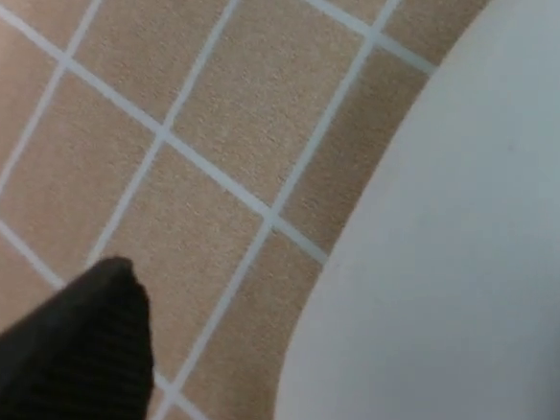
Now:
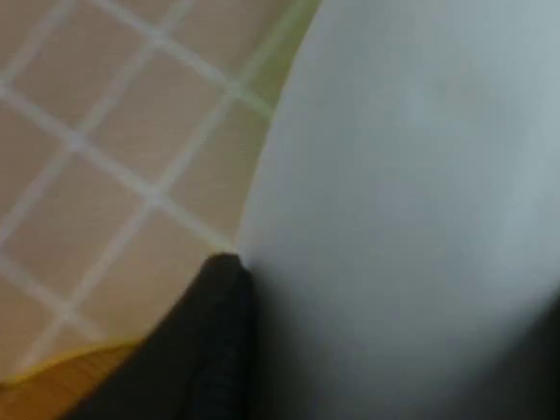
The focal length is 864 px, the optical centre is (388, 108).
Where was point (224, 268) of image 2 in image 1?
on the gripper
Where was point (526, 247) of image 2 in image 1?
moved
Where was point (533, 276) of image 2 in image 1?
moved
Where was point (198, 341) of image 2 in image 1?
on the gripper
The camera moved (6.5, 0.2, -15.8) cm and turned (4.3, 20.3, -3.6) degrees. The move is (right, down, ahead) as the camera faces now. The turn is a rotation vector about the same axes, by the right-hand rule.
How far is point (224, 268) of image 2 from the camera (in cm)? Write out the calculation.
In image 1: it moves with the camera, so can't triangulate
Depth by eye ≈ 11.1 cm
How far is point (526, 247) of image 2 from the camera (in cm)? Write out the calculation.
In image 1: it moved, so can't triangulate
Depth by eye ≈ 10.2 cm
